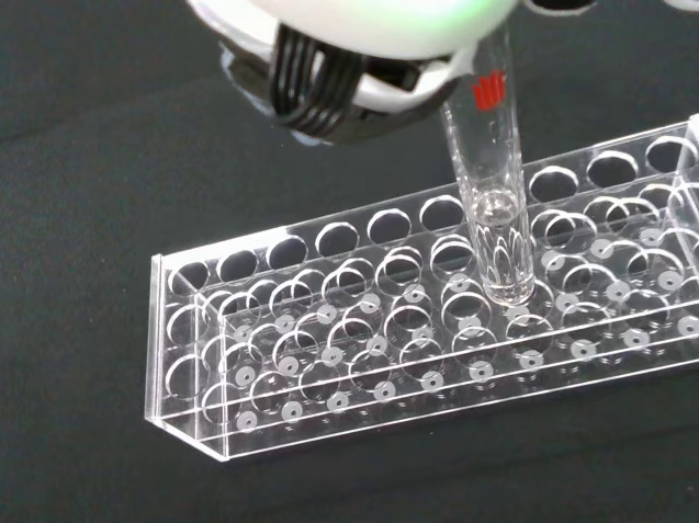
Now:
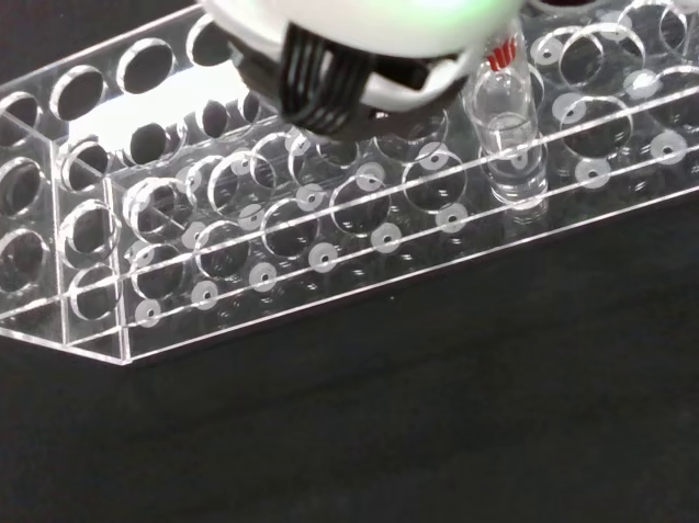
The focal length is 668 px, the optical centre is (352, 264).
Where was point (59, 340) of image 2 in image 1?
[193, 436]
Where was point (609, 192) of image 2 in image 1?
[595, 365]
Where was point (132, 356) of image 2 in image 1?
[230, 455]
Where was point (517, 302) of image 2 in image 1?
[527, 440]
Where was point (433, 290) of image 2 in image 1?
[466, 424]
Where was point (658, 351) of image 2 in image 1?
[627, 486]
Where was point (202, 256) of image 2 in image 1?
[292, 382]
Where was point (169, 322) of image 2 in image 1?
[264, 431]
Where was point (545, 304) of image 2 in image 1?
[548, 443]
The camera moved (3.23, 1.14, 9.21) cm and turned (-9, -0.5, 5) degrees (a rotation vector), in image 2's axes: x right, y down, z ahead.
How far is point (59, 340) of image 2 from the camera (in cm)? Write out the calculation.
Match in image 1: (193, 436)
Lens distortion: small
With the camera's turn undone = (193, 436) rotated by (9, 0.5, -5) degrees = (214, 340)
Disparity in x = 214 - 59 = 155 px
Pixels from centre = 214 - 352 = -138 px
Depth = (focal length * move right - pixels from centre * move ahead) / disparity = (668 * 3.23 - (-138) * 9.21) / 155 = (2157.64 - (-1270.98)) / 155 = 3428.62 / 155 = 22.1 cm
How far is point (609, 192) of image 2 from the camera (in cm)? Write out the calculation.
Match in image 1: (595, 365)
Lens distortion: small
With the camera's turn undone = (595, 365) rotated by (9, 0.5, -5) degrees = (603, 238)
Disparity in y = 238 - 192 = 46 px
Pixels from centre = 238 - 264 = -26 px
Depth = (focal length * move down - pixels from centre * move ahead) / disparity = (668 * 1.14 - (-26) * 9.21) / 46 = (761.52 - (-239.46)) / 46 = 1000.98 / 46 = 21.8 cm
